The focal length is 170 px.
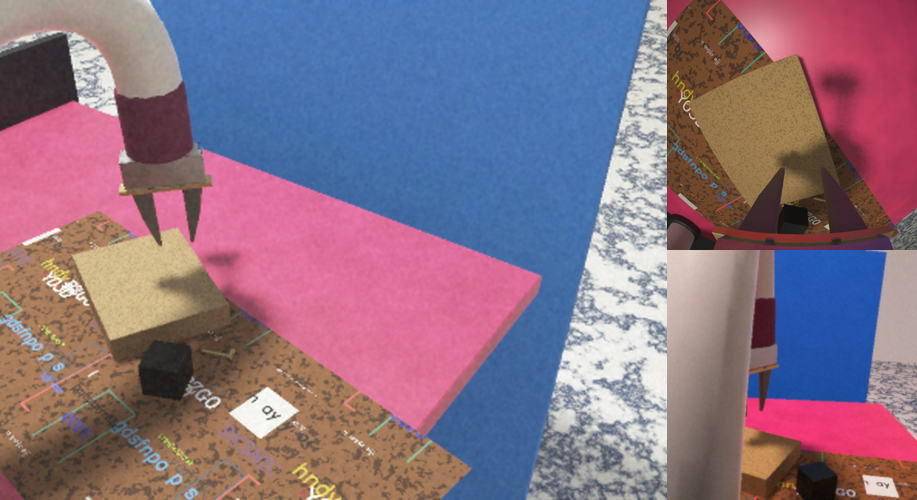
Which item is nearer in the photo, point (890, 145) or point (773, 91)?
point (773, 91)

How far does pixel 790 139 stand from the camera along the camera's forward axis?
18.7 centimetres

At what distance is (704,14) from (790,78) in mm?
145

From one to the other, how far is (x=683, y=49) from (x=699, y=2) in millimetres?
66

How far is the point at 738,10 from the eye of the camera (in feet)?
0.53

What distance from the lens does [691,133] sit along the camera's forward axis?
0.22 meters

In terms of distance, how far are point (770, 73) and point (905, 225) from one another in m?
2.32

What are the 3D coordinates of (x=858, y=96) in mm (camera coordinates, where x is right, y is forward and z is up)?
(85, 200, 36)

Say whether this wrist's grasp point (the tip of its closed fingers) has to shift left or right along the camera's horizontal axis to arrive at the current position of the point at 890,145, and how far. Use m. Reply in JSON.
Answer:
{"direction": "right", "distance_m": 0.139}

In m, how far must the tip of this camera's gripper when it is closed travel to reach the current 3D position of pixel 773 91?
0.08

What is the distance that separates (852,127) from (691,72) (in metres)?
0.23

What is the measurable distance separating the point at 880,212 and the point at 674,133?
41.0 centimetres

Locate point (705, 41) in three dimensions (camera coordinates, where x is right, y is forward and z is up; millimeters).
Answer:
(-109, 175, 104)

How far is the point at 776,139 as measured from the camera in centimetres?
18.7

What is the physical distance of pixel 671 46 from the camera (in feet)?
0.57

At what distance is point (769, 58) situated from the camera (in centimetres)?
18.5

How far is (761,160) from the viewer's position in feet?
0.65

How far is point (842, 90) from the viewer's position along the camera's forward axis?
198 millimetres

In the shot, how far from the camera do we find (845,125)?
8.43 inches

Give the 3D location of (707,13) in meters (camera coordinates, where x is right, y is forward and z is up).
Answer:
(-0.109, 0.161, 0.140)

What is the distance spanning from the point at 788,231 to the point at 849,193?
12.0 centimetres
